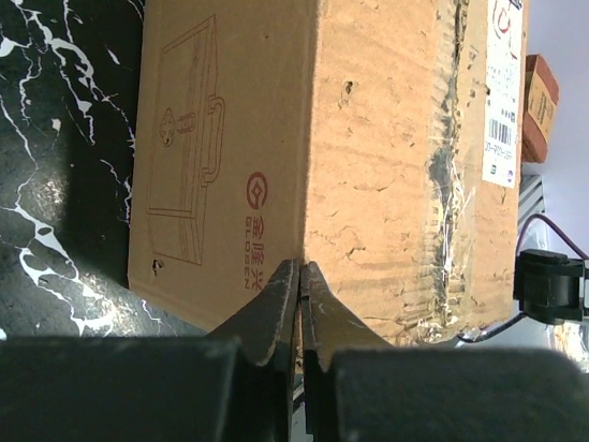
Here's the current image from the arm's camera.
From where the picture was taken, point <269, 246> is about 15.2 centimeters away.
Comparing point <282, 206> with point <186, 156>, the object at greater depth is point <186, 156>.
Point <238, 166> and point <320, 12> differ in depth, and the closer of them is point <320, 12>.
